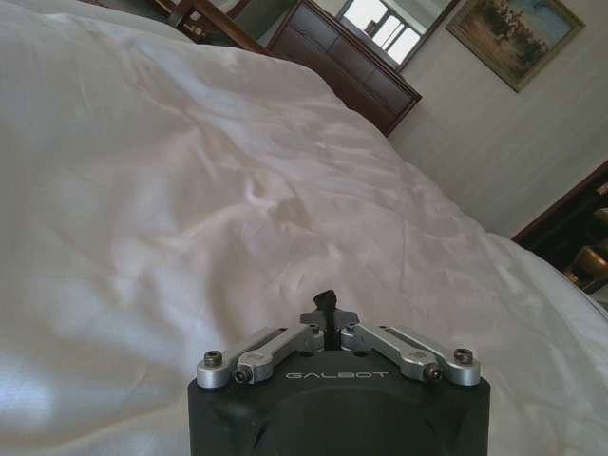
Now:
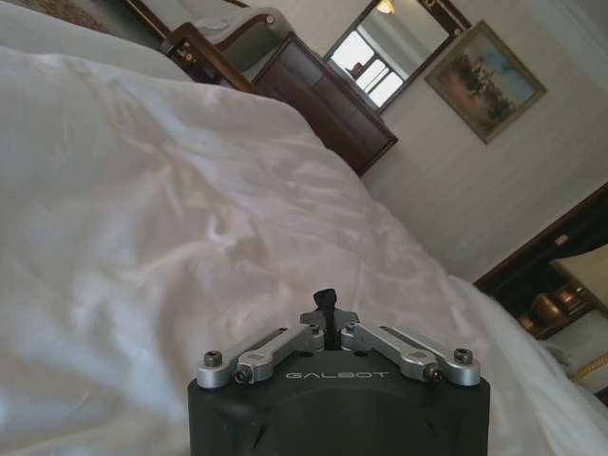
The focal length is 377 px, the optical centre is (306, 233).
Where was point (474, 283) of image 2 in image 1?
[510, 241]
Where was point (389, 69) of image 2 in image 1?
[405, 25]
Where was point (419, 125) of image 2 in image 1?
[442, 80]
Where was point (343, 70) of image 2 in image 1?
[358, 28]
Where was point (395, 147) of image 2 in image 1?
[419, 105]
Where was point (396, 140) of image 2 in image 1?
[419, 97]
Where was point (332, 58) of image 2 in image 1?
[346, 16]
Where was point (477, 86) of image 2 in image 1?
[505, 30]
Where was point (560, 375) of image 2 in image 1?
out of view
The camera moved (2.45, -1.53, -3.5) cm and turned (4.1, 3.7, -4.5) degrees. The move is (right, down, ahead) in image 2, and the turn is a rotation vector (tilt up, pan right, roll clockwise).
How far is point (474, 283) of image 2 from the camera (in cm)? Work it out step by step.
Match in image 1: (510, 241)
Lens distortion: small
With the camera's turn undone = (510, 241) rotated by (-4.1, -3.7, 4.5) degrees = (478, 282)
Shift in x = 478 − 474 = 4 px, too small to triangulate
Depth by eye ≈ 347.2 cm
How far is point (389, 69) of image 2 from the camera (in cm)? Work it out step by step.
Match in image 1: (405, 25)
Lens distortion: small
With the camera's turn undone = (405, 25) rotated by (-4.1, -3.7, 4.5) degrees = (391, 69)
Shift in x = 391 − 389 = 2 px, too small to triangulate
Depth by eye ≈ 309.9 cm
